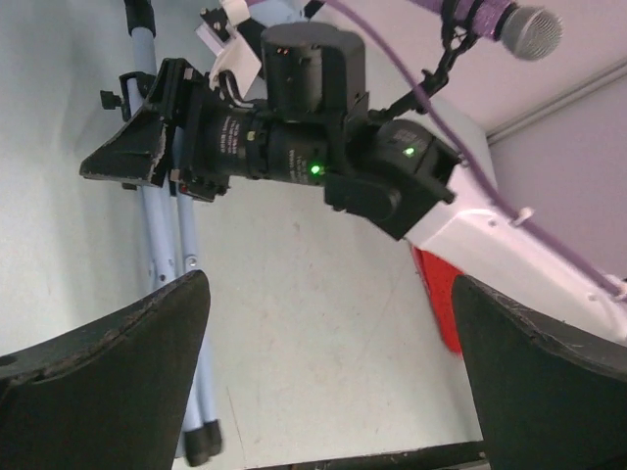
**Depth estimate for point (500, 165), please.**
about 1042 mm

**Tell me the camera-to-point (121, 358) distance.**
about 92 mm

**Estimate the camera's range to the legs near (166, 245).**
about 336 mm

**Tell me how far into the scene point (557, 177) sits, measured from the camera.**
about 920 mm

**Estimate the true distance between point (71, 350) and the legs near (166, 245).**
about 260 mm

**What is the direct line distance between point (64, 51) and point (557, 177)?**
about 941 mm

